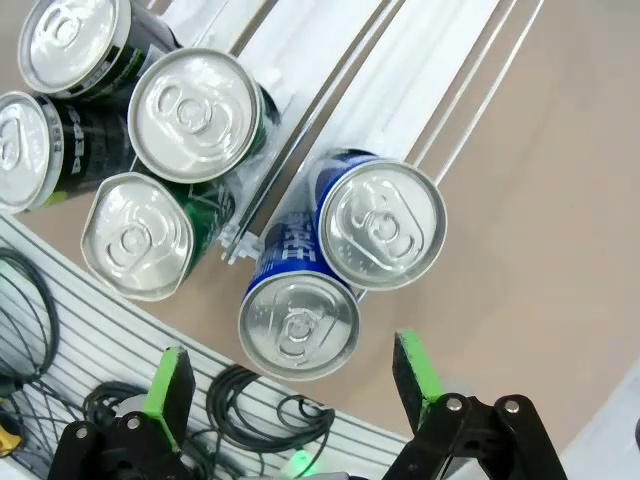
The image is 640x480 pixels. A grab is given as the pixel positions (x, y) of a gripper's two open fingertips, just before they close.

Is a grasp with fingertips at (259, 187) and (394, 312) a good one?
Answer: Yes

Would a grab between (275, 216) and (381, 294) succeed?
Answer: Yes

